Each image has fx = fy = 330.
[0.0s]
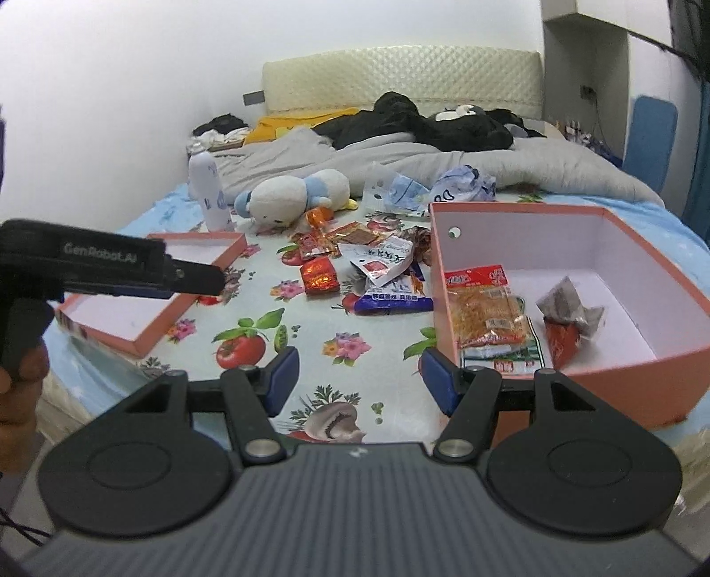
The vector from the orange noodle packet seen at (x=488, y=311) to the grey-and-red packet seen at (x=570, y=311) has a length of 10.6 cm.
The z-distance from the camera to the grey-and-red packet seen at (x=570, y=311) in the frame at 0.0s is 31.6 cm.
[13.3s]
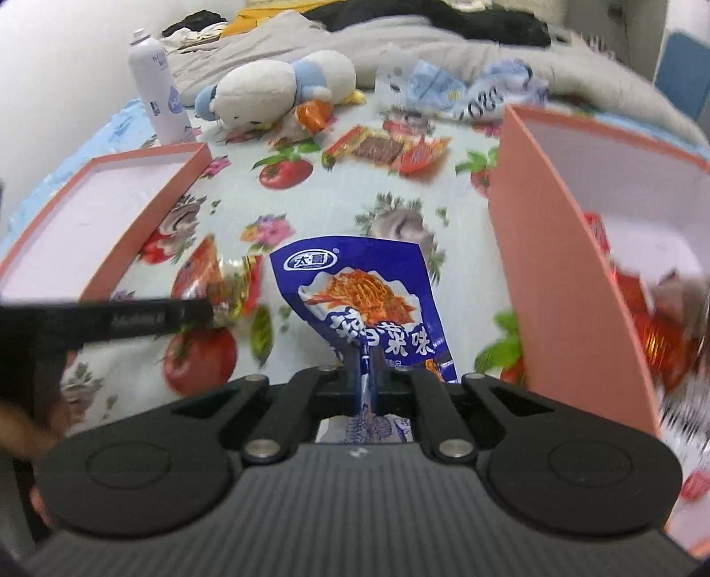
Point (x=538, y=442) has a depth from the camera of 5.3 cm.
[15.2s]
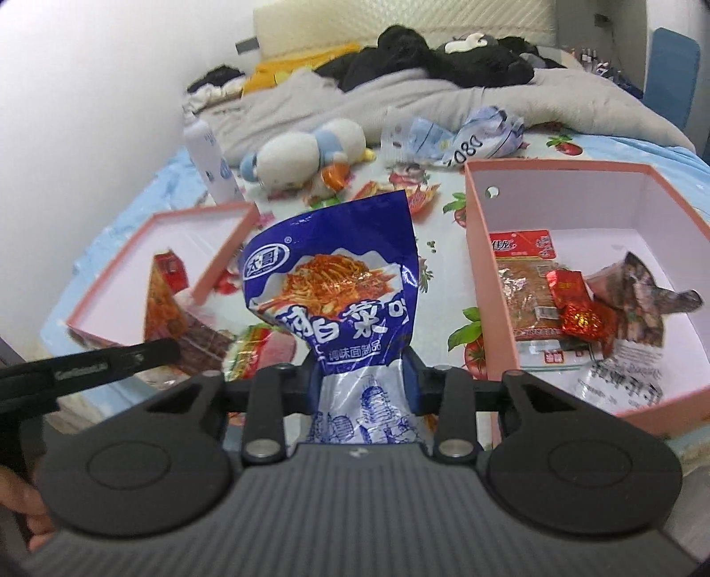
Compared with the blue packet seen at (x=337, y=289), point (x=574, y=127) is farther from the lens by 48.0 cm.
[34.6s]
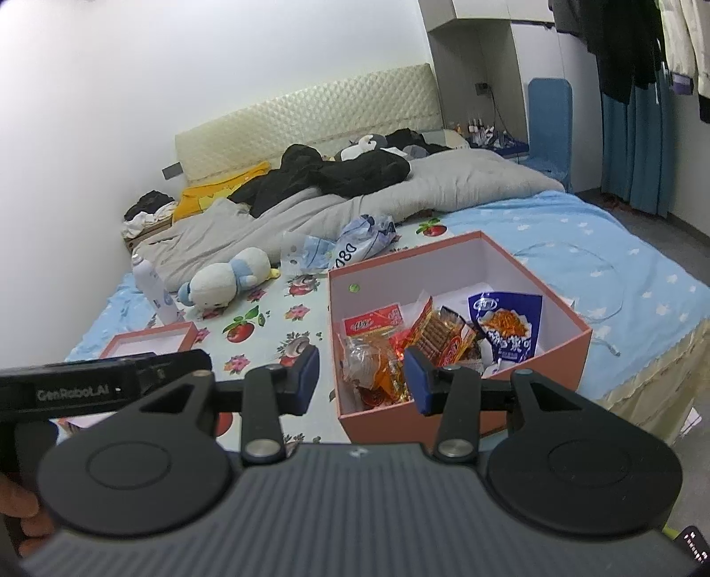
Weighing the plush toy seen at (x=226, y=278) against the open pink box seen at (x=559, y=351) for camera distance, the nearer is the open pink box.
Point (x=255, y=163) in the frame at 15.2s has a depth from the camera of 61.8 cm.
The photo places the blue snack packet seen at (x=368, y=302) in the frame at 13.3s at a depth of 15.1 cm.
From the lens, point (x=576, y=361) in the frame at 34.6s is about 32.4 cm away.
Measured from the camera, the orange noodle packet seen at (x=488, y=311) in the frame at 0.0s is 38.8 cm away.
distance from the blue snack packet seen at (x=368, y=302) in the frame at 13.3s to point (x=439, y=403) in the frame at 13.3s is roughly 8.0 cm
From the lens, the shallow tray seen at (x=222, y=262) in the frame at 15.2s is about 50.5 cm away.
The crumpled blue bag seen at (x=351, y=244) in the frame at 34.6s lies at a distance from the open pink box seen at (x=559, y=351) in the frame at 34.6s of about 58.5 cm.
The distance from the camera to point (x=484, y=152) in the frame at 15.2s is 56.6 cm.
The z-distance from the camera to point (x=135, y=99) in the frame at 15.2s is 127.1 cm.
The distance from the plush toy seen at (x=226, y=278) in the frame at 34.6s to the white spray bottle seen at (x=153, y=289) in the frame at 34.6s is 19.4 cm.
